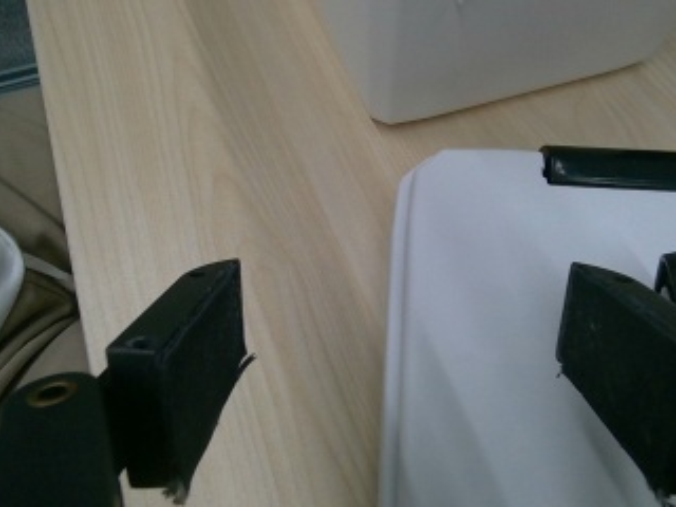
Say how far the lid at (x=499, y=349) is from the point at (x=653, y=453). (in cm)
7.5 centimeters.
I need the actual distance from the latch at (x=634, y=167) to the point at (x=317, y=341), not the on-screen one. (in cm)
13.9 centimeters.
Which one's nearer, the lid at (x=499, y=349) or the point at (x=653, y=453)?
The point at (x=653, y=453).
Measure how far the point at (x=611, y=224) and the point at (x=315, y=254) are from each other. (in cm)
11.4 centimeters.
